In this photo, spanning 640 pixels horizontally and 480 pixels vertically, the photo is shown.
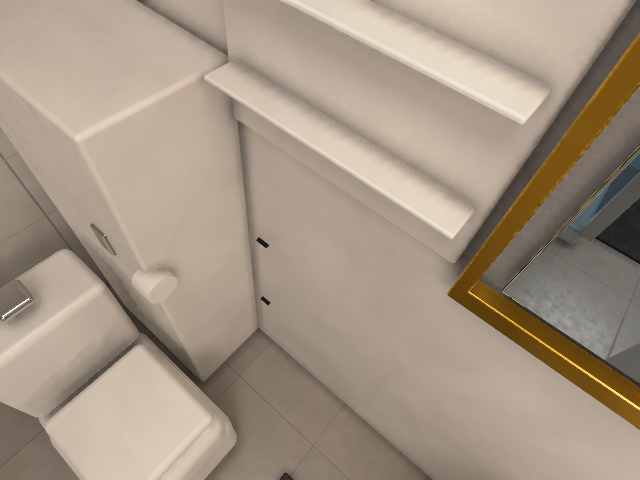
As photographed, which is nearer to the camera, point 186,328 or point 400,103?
point 400,103

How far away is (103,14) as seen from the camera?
2.961 ft

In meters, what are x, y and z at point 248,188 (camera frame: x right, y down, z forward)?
(-0.207, -0.149, 1.182)

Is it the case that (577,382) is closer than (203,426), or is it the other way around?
(577,382)

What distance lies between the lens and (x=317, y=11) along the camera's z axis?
1.739 ft

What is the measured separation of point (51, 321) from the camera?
118.7 centimetres

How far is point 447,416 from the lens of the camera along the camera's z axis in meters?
1.25

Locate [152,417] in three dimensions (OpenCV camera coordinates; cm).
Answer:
(-52.0, 55.1, 127.0)

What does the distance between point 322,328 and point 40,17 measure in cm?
117.2

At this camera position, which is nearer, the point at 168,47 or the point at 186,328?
the point at 168,47

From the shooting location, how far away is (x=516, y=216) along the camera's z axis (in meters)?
0.58

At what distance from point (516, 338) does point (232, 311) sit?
3.792 feet

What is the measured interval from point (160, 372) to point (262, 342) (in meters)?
0.70

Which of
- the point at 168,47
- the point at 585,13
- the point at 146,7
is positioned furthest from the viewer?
the point at 146,7

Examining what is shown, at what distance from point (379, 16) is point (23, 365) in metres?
1.31

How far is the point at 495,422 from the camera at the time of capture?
1.08 m

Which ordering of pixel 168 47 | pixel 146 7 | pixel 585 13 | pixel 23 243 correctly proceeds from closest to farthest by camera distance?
1. pixel 585 13
2. pixel 168 47
3. pixel 146 7
4. pixel 23 243

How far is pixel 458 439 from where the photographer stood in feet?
4.28

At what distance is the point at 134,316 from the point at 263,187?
1289 mm

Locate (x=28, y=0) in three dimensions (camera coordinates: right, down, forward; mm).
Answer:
(-648, -532, 908)

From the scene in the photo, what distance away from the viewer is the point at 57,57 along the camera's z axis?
2.630 feet

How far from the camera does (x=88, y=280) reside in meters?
1.26

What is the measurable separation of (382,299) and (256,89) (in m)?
0.60
